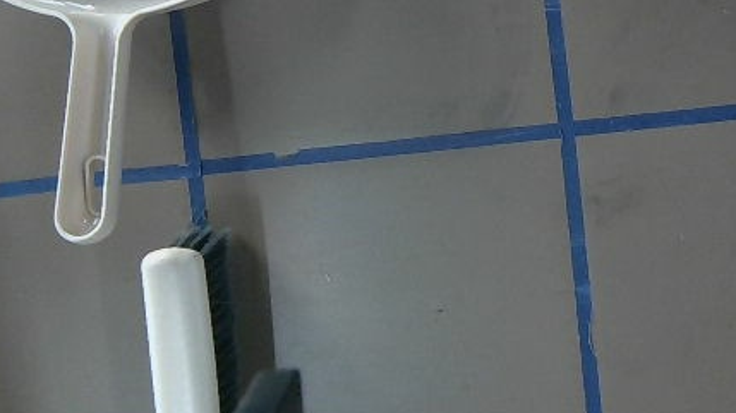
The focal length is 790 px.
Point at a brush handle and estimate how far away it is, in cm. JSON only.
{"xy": [175, 285], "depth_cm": 46.8}
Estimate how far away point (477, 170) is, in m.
0.510
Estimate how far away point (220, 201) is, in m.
0.520
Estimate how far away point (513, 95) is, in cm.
50.7
